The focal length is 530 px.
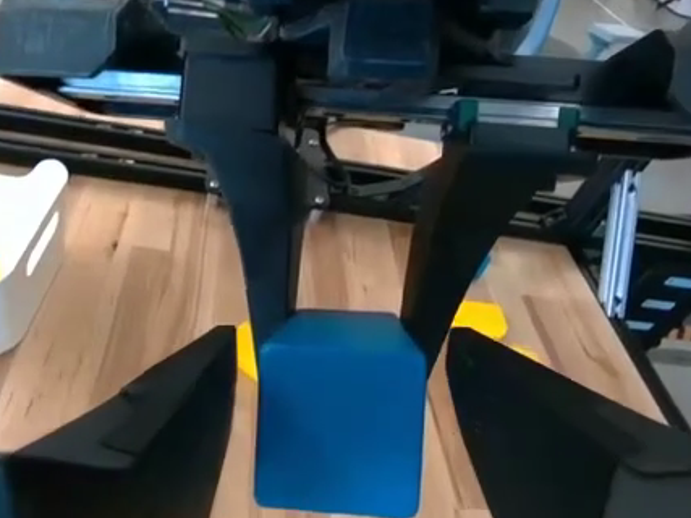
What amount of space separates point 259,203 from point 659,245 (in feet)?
2.143

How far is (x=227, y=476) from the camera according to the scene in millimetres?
334

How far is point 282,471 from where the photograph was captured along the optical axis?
4.42 inches

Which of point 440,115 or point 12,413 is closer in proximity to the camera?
point 440,115

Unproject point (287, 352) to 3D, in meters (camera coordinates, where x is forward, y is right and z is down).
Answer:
(0.111, -0.013, 0.020)

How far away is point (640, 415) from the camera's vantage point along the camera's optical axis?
7.2cm

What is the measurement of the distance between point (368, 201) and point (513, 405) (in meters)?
0.485

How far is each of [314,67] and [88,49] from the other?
5.5cm

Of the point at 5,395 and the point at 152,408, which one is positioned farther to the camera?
the point at 5,395

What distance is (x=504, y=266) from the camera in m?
0.573

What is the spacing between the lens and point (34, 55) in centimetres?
11.9

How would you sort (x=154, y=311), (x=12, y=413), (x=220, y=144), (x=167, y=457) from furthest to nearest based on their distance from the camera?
(x=154, y=311), (x=12, y=413), (x=220, y=144), (x=167, y=457)

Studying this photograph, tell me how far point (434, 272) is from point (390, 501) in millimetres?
60

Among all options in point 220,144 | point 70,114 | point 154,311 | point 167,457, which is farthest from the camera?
point 70,114

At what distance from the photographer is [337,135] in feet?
2.135

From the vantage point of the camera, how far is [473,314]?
1.645 feet

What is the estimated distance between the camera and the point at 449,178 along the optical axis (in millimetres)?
139

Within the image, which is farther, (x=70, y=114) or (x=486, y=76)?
(x=70, y=114)

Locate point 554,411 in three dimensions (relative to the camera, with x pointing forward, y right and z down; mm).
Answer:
(73, 28, 21)

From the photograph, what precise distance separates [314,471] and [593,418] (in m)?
0.062

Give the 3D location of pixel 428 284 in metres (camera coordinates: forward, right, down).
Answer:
(0.145, 0.022, 0.007)

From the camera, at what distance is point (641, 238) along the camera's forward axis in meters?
0.651

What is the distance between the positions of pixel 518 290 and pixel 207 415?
0.510 meters
